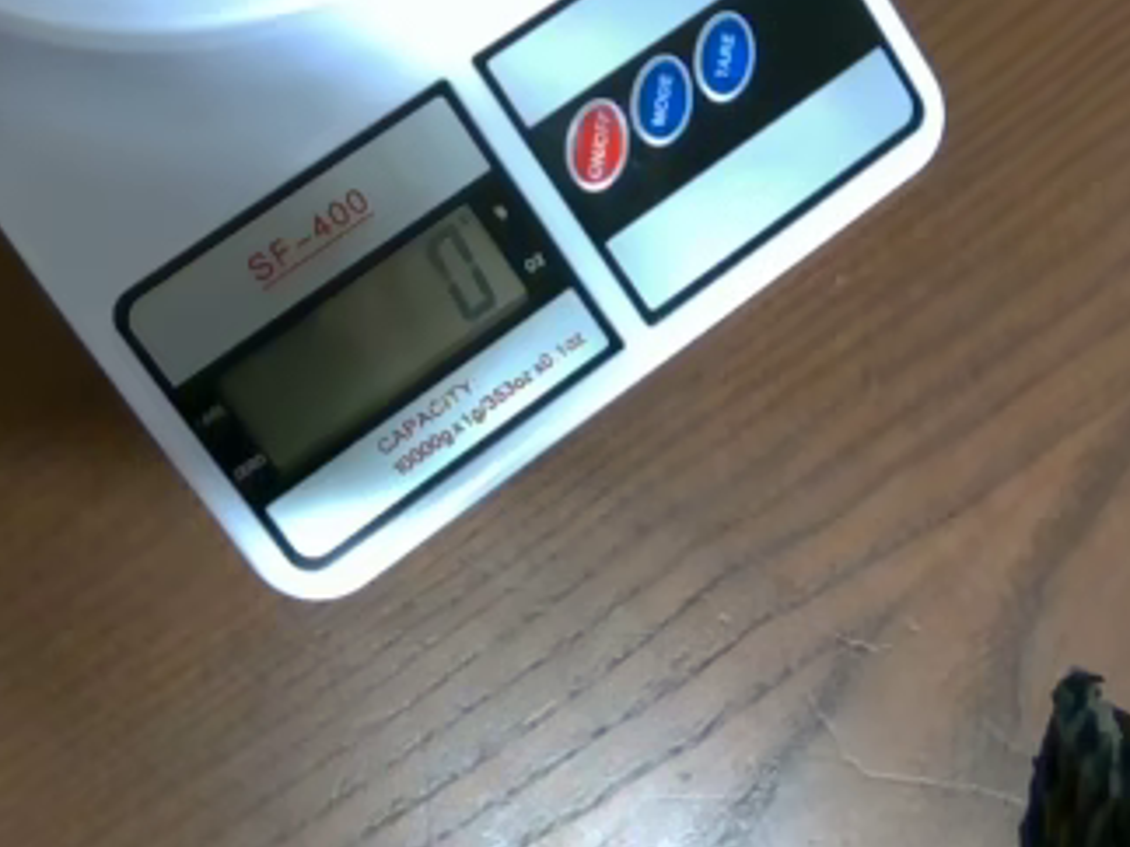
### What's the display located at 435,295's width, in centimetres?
It measures about 1.9 cm.

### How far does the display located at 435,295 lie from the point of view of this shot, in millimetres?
It's roughly 192 mm from the lens.

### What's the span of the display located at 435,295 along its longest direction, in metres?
My estimate is 0.051 m.

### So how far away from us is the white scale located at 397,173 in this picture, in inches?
It's 7.5 in away.

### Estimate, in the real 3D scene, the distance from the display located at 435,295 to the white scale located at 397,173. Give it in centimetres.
Around 2.1 cm.

